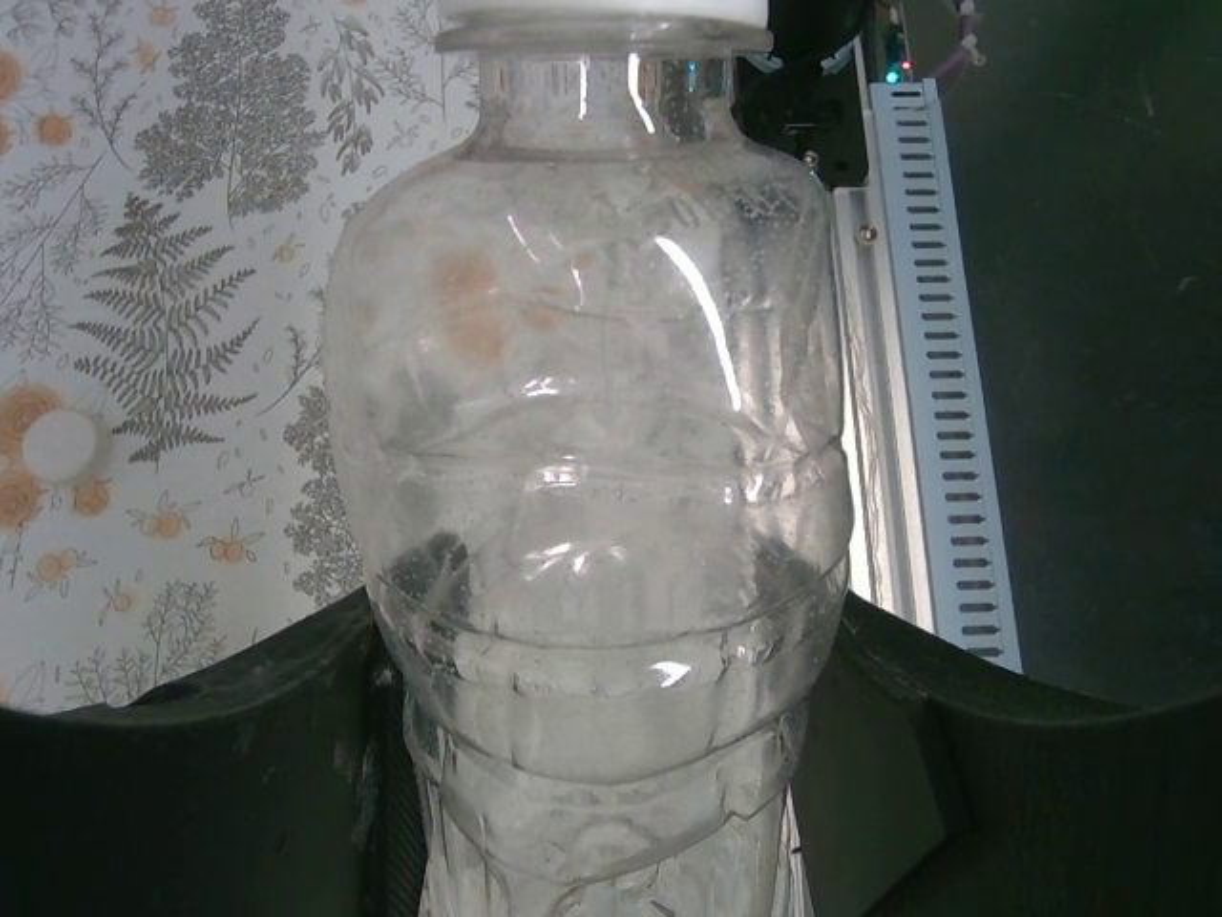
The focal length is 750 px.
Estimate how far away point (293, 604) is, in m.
0.366
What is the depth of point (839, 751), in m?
0.094
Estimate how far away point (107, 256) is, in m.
0.408
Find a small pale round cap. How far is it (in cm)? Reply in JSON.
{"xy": [62, 444], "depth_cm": 38.0}
